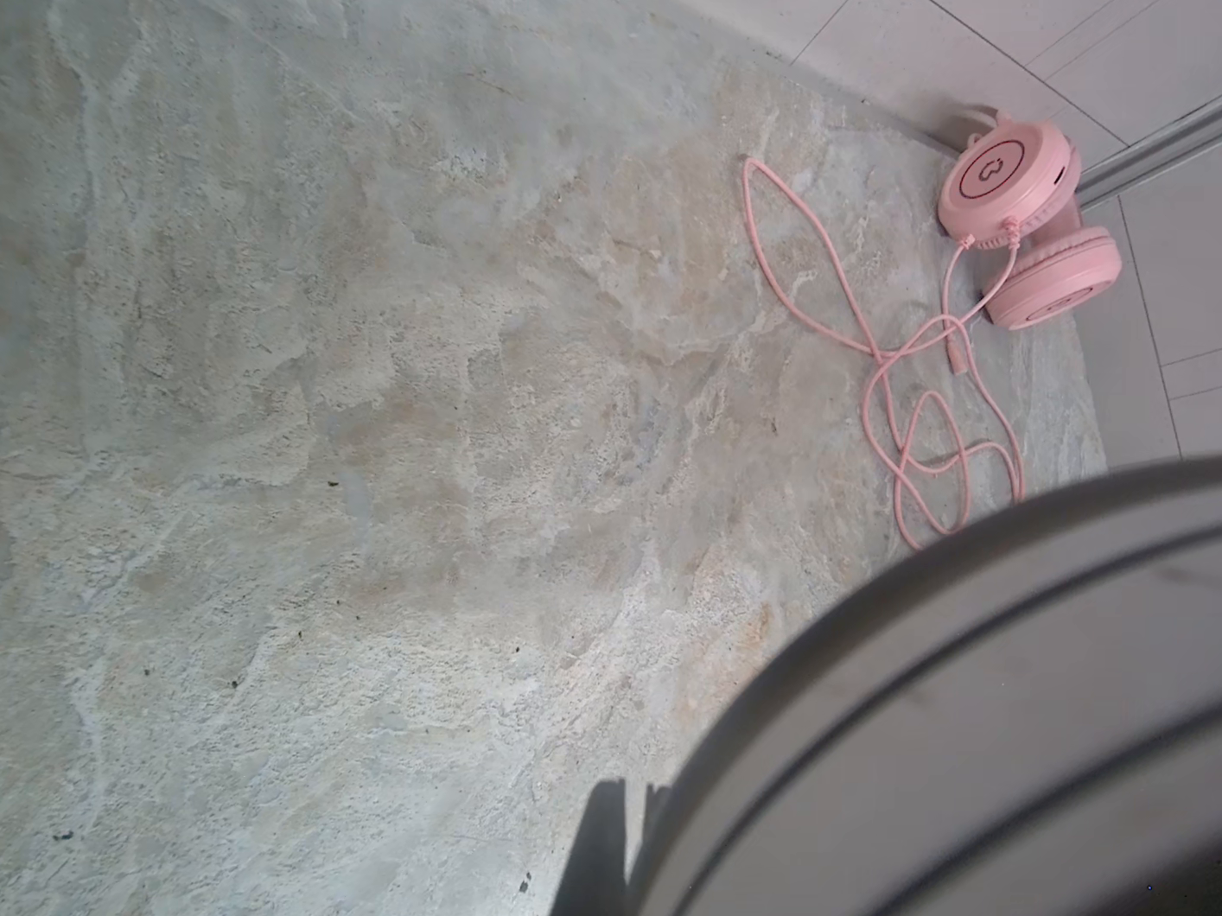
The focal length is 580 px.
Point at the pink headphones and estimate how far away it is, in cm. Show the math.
Position in the image: (1011, 182)
Edge pixels: (983, 135), (1070, 306)
Apparent size = sqrt((1070 - 983)**2 + (306 - 135)**2) = 192 px
Physical size ~ 16.2 cm
Distance = focal length * physical size / apparent size = 580 * 16.2 / 192 = 48.9 cm
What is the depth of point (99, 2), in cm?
23.1
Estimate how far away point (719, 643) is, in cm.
33.0
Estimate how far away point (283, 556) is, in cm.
23.0
